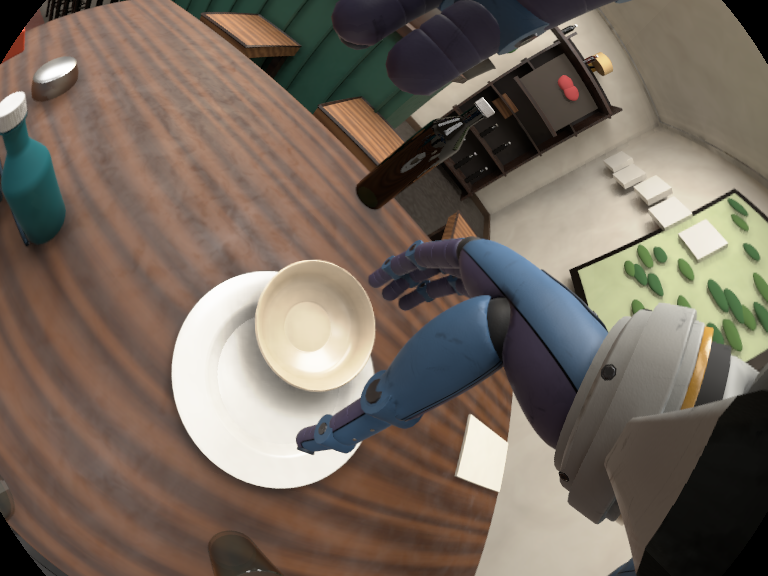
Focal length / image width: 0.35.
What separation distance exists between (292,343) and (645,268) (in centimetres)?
204.8

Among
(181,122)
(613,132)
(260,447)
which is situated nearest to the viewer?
(260,447)

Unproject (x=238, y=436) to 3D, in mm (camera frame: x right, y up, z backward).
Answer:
(-150, -153, -218)

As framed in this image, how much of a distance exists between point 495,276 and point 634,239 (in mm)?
2423

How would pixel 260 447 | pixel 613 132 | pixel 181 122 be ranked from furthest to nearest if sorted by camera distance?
1. pixel 613 132
2. pixel 181 122
3. pixel 260 447

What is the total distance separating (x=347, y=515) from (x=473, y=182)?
12.147ft

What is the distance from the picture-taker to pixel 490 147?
2.877 metres

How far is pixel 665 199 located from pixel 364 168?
2.666 meters

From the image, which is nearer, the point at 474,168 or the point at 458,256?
the point at 458,256

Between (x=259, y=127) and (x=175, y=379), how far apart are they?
0.429m

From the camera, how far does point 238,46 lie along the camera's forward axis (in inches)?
23.51

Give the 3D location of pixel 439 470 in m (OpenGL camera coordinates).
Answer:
(0.100, -0.329, -0.398)

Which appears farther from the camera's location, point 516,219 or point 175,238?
point 516,219

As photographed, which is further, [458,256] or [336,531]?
[336,531]

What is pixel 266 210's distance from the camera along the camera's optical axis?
35.3 centimetres

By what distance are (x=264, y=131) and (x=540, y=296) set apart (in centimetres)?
50.6

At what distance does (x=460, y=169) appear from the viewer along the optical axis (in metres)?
3.228

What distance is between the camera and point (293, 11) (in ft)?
2.347

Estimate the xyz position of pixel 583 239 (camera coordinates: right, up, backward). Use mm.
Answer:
(1819, 442, -1943)

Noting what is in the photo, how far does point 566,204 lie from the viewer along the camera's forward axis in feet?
8.027

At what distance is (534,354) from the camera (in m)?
0.064

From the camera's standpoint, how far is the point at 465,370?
0.083 metres

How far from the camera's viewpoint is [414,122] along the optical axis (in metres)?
3.101
